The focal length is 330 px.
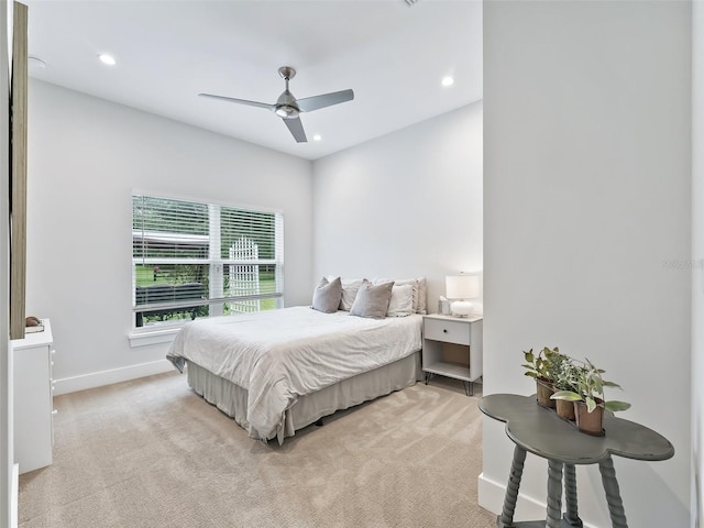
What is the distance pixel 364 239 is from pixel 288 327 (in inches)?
82.1

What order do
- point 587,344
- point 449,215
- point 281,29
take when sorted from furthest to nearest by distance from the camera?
point 449,215 → point 281,29 → point 587,344

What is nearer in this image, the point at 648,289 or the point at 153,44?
the point at 648,289

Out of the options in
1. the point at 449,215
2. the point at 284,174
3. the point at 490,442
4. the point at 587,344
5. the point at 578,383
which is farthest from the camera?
the point at 284,174

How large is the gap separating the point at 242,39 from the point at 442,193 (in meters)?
2.48

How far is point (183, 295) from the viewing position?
4027mm

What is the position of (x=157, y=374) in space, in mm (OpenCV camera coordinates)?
(-2198, 1252, 3756)

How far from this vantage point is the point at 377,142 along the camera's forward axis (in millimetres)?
4523

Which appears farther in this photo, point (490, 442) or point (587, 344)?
point (490, 442)

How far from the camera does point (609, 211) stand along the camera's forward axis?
4.41 feet

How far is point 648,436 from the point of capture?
3.36 ft

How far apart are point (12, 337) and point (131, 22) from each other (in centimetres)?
232

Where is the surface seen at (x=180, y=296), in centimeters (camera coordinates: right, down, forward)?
(-207, 39, 401)

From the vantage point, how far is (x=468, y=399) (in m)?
3.02

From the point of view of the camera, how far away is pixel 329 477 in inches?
75.1

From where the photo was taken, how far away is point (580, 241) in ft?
4.65

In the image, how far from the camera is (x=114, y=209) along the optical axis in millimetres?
3510

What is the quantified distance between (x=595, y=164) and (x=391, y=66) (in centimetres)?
209

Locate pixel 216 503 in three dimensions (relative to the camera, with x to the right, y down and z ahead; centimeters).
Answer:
(-71, 124, 172)

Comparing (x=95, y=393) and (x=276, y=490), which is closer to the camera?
(x=276, y=490)

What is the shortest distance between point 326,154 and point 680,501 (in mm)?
4953

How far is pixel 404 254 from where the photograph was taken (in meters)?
4.23

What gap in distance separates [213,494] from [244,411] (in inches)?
29.5
